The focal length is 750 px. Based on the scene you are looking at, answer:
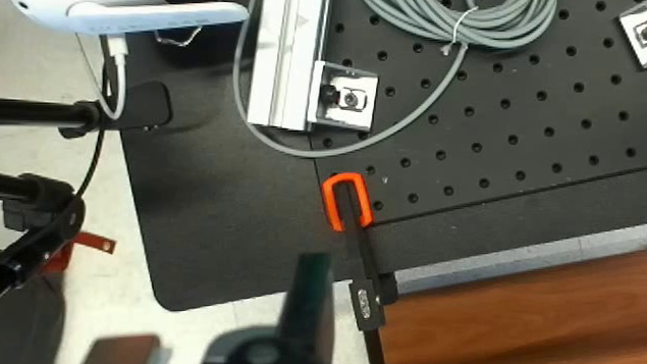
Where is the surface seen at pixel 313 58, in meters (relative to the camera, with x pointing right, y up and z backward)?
(-0.006, 0.084, -0.517)

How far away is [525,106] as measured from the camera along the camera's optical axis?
513 millimetres

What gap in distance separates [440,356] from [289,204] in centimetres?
73.2

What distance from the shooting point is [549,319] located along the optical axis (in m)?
1.161

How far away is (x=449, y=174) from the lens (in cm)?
52.7

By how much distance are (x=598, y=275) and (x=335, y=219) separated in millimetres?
752

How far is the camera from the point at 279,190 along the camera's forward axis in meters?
0.564

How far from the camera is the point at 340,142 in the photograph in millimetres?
545

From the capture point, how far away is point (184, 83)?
57.3cm

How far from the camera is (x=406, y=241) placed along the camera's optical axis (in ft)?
1.788

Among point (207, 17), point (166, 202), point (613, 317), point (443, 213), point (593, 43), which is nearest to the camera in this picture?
point (207, 17)

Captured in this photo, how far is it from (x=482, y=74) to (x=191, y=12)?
20.3 cm

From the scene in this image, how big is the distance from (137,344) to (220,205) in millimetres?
461

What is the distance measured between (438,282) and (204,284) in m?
0.760

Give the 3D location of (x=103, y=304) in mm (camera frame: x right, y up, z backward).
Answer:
(-408, -230, -1459)

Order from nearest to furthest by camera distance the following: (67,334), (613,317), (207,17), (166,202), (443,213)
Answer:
(207,17), (443,213), (166,202), (613,317), (67,334)

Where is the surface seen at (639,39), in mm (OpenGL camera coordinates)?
(214, 97, -488)

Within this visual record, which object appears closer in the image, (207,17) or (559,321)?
(207,17)

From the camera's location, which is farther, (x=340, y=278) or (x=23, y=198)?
(x=340, y=278)

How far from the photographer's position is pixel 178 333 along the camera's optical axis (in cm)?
143.0

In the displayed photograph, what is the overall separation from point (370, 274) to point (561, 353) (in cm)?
15.6

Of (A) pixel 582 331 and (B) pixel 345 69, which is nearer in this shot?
(B) pixel 345 69

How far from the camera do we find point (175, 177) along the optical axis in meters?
0.581
